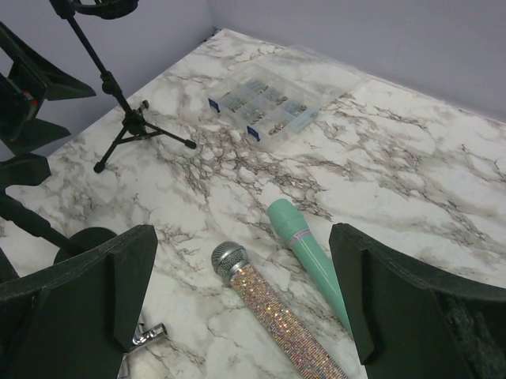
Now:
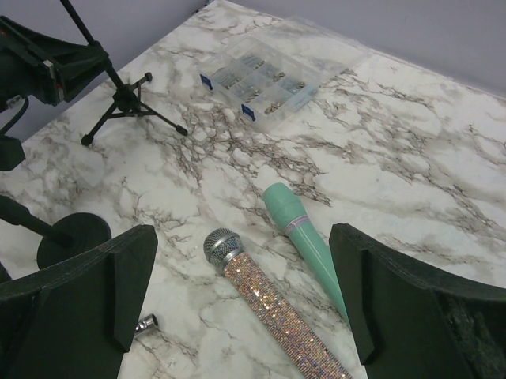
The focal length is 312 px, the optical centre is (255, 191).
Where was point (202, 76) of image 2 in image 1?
[209, 100]
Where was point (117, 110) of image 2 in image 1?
[127, 134]
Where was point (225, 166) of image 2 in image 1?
[232, 184]
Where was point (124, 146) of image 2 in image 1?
[136, 165]
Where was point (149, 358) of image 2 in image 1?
[159, 366]
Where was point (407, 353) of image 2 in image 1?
on the gripper
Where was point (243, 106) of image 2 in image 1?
[248, 127]
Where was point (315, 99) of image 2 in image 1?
[316, 120]
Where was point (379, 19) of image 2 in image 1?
[374, 47]
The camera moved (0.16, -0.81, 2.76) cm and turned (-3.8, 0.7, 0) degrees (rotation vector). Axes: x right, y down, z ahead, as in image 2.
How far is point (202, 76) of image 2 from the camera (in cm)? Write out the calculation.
Same point in image 1: (209, 100)
Lens distortion: small
Corrected for the turn = (209, 100) rotated by (3.8, -0.7, 0) degrees = (204, 77)
Shift in x = 204 - 202 = 2 px, too small to triangulate
Estimated depth ~ 56.2 cm
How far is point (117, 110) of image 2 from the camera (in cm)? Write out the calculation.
Same point in image 1: (127, 134)
Lens distortion: small
Corrected for the turn = (127, 134) rotated by (3.8, -0.7, 0) degrees = (121, 112)
Shift in x = 121 - 117 = 4 px, too small to triangulate
Estimated depth ~ 58.9 cm
